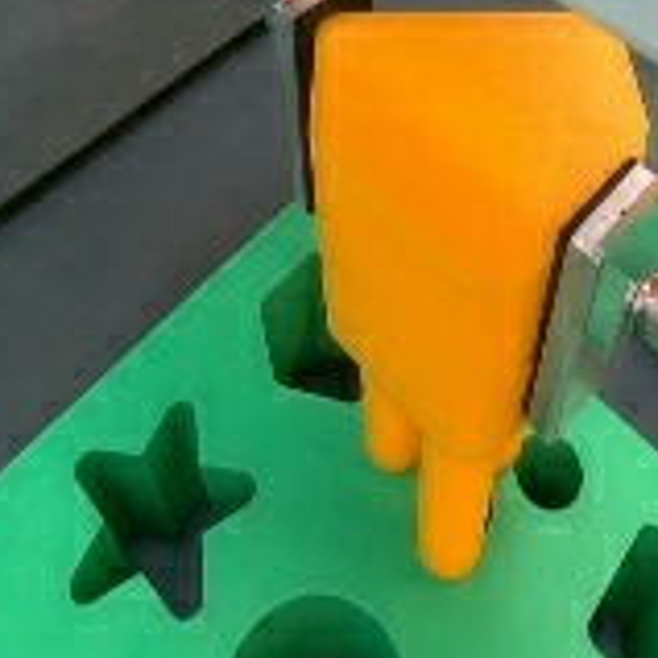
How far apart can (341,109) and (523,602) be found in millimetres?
115

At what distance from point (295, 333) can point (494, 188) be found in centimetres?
15.7

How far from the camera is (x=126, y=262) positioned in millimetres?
313

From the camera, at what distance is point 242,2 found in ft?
1.27

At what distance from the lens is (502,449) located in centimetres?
14.0

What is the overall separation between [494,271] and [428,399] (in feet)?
0.11

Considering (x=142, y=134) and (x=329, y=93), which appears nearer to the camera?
(x=329, y=93)

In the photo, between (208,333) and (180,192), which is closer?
(208,333)

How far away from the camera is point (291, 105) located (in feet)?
0.49

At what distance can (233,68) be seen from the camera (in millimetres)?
379

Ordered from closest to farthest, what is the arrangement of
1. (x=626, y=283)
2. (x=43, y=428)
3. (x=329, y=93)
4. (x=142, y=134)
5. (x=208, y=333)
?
(x=626, y=283) < (x=329, y=93) < (x=208, y=333) < (x=43, y=428) < (x=142, y=134)

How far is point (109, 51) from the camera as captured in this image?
35.0 cm

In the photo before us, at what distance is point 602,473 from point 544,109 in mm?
109

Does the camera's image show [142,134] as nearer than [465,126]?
No

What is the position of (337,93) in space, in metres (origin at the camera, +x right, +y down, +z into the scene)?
(0.002, -0.034, 0.130)

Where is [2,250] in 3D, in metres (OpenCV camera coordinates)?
(-0.151, -0.027, 0.319)

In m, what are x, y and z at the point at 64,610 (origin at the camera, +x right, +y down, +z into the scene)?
(-0.074, 0.059, 0.184)

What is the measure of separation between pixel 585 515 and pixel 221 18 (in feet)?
0.96

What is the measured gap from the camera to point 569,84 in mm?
125

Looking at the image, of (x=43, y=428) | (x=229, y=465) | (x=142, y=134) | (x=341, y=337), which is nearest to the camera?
(x=341, y=337)

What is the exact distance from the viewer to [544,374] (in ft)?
0.40

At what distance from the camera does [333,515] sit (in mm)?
194

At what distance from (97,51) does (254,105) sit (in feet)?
0.26
